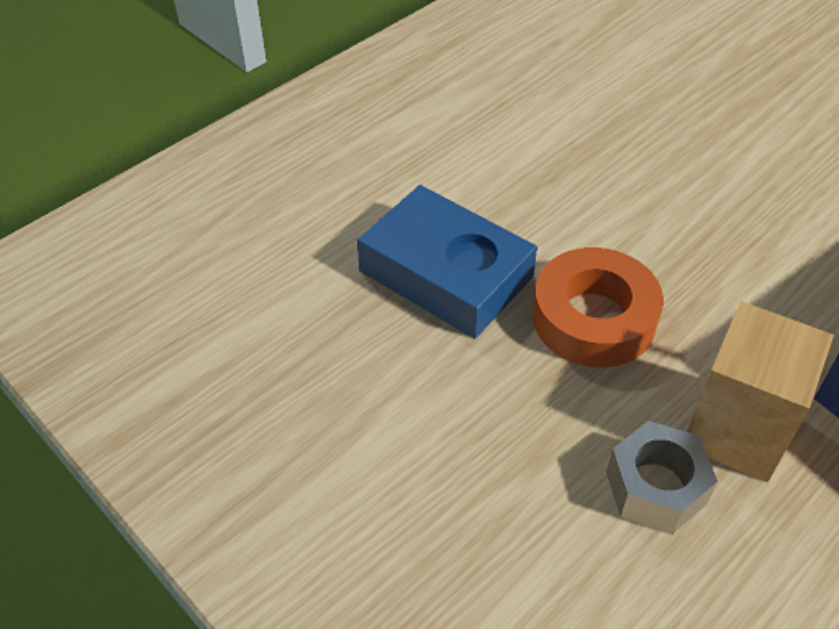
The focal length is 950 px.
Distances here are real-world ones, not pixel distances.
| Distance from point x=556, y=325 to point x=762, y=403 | 4.1in |
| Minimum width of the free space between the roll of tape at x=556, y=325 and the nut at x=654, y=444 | 1.8in |
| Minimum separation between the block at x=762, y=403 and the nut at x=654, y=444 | 0.2in |
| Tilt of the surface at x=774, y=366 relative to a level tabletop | 0° |
